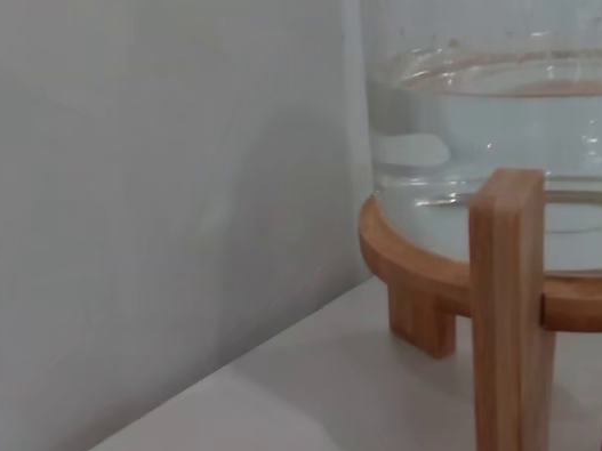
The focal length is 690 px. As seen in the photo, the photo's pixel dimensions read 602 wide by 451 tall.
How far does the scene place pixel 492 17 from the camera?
0.791 ft

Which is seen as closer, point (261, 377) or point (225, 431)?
point (225, 431)

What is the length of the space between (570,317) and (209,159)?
19.8cm

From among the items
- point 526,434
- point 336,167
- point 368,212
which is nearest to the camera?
point 526,434

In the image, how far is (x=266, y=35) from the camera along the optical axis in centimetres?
35.9

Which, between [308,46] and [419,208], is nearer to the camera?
[419,208]

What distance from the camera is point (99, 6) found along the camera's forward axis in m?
0.29

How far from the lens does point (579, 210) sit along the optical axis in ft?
0.72

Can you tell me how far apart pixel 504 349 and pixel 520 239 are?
0.113ft

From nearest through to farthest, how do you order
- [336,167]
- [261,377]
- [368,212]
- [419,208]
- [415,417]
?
[419,208] < [368,212] < [415,417] < [261,377] < [336,167]

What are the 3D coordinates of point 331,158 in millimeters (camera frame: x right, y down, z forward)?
(18, -40, 414)

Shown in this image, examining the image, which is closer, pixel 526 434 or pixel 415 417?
pixel 526 434

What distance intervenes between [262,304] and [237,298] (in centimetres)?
2.0

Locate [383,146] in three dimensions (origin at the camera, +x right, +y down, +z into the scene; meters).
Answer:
(0.031, -0.029, 0.257)

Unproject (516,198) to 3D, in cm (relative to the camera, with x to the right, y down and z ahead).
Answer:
(5.9, -0.7, 18.8)

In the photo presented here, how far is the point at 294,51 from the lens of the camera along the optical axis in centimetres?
37.4

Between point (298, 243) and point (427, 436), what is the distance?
14.3cm

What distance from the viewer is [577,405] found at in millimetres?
318

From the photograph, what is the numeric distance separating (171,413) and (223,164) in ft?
0.41

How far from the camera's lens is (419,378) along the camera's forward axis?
1.146 feet

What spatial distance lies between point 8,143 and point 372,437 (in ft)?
0.65

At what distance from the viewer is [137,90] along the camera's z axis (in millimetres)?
313

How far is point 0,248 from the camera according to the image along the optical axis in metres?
0.29
